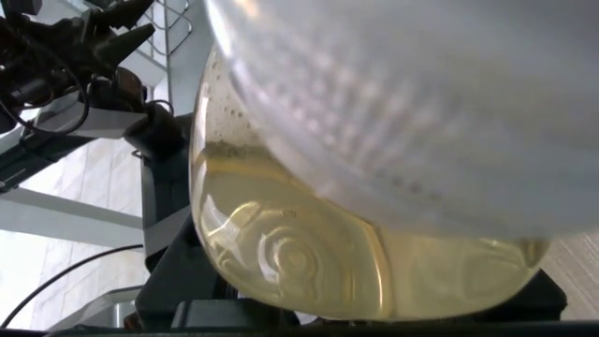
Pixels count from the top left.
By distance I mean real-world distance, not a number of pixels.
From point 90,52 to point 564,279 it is 596 mm.
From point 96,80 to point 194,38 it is 2578 mm.
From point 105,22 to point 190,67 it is 2281 mm.
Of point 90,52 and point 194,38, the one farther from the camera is point 194,38.
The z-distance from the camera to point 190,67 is 2533 mm.
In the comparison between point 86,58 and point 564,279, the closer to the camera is point 564,279.
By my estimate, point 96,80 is 430 mm from the camera.
